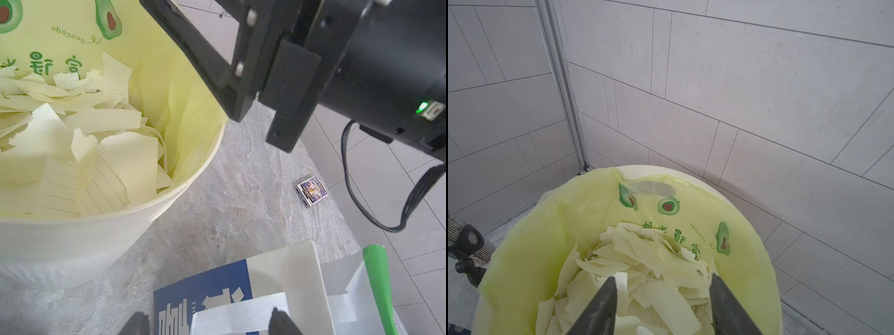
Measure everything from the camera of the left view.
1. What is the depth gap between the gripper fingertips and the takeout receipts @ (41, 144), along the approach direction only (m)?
0.148 meters more.
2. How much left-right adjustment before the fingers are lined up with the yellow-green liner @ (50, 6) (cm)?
For the yellow-green liner @ (50, 6): 16.5 centimeters to the left.
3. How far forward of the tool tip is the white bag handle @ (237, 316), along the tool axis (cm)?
Roughly 11.5 centimeters ahead of the tips.
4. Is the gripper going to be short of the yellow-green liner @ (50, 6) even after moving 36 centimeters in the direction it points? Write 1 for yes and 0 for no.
0
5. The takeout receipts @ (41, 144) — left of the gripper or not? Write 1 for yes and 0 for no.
1
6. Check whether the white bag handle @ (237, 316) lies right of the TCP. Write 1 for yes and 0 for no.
1
